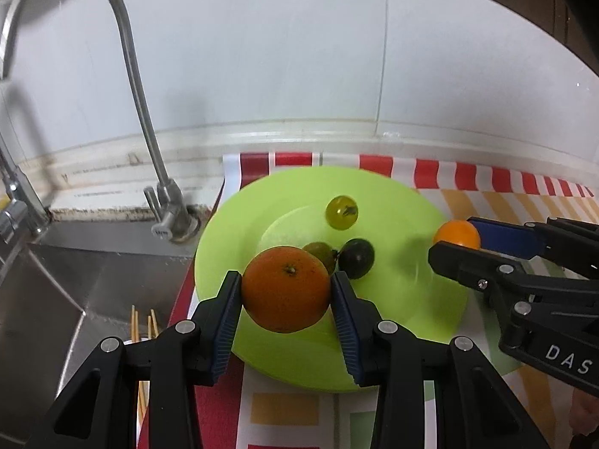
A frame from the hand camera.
Direction in the image for moving the yellow-green grape to the green plate at 416,305? Answer up or down. down
In which horizontal direction must the green plate at 416,305 be translated to be centred in the frame? left
From what you can see, is the yellow-green grape narrow enough to fit between fingers opened to 6 centimeters? Reply YES or NO. YES
Express, in the camera's frame, the shift needed to bring the yellow-green grape at 341,212 to the location of the dark round fruit at 356,257: left/right, up/down, forward/back. right by 0.4 centimeters, then down by 3.2 centimeters, then back by 3.7 centimeters
